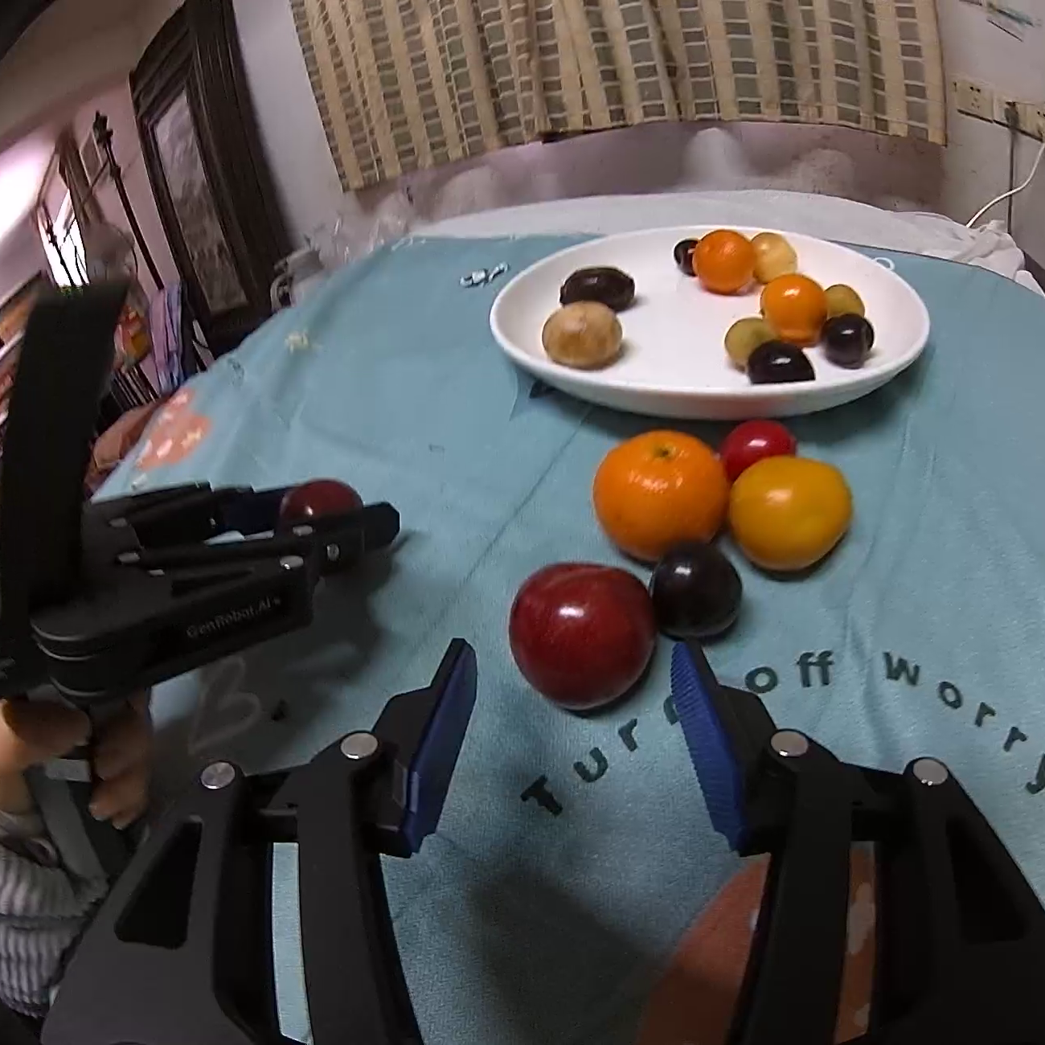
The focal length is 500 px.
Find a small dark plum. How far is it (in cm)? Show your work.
Pixel: (694, 590)
Endpoints: (649, 591), (742, 591)
Size in pixels = 742 - 649 = 93 px
Actual size ~ 2.7 cm
Depth = focal length * actual size / size in pixels = 500 * 2.7 / 93 = 14.5 cm
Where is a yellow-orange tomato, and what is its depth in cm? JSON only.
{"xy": [787, 512], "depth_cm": 14.0}
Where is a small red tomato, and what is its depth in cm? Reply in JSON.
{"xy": [757, 448], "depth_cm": 17.0}
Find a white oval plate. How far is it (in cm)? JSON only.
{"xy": [661, 393], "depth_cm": 18.2}
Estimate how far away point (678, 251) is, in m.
0.32
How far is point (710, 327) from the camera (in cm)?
27.0
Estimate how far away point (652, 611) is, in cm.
13.3
